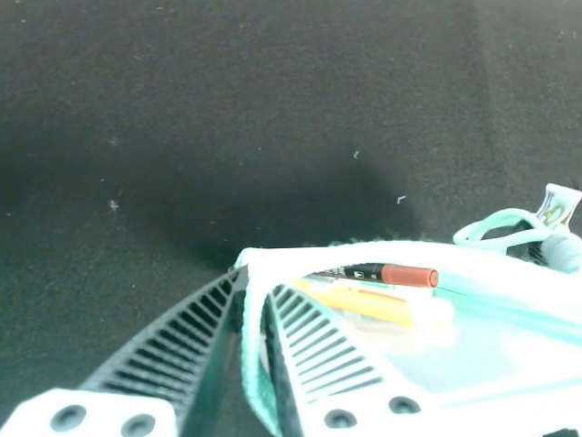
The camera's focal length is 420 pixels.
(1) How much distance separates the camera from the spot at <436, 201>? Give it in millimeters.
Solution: 265 millimeters.
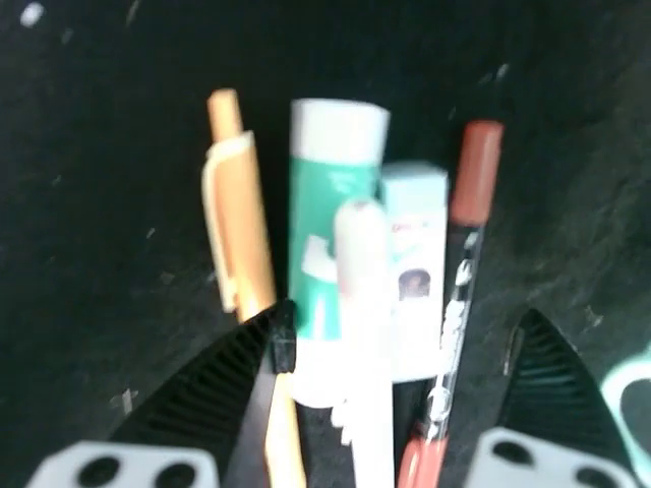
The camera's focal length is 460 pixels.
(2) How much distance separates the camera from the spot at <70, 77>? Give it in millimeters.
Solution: 120 millimeters.
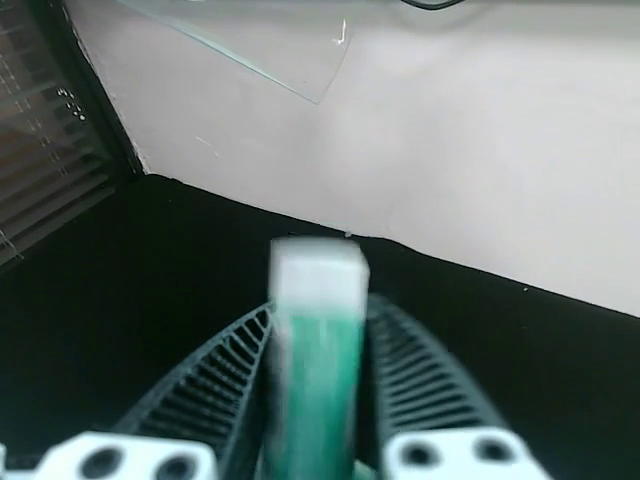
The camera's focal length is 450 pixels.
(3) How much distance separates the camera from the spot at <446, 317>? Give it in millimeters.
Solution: 388 millimeters.
